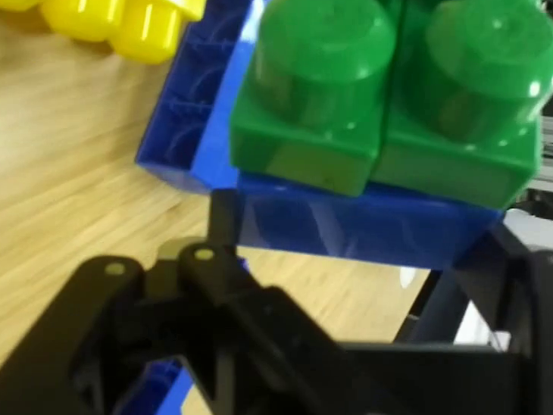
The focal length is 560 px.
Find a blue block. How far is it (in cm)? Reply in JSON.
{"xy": [398, 226], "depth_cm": 13.3}
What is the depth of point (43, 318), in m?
0.10
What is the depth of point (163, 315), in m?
0.11
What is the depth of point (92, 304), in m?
0.10
